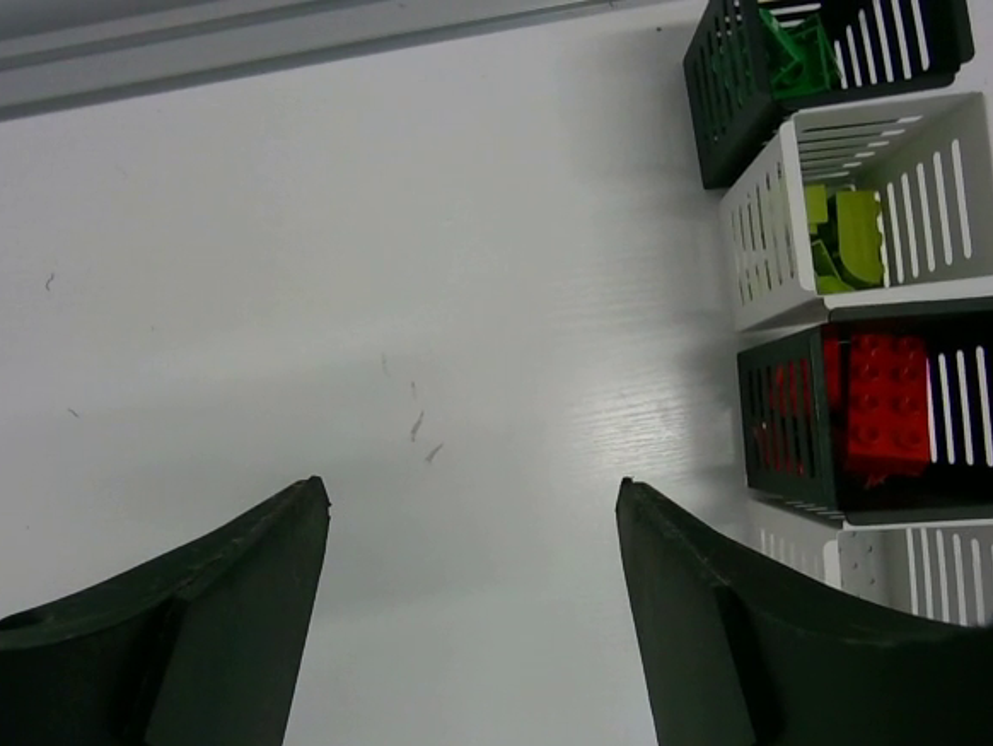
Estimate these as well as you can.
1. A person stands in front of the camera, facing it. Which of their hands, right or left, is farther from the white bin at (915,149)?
right
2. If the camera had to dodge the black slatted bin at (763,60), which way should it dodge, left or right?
left
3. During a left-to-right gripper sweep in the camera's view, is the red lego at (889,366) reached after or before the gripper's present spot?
after
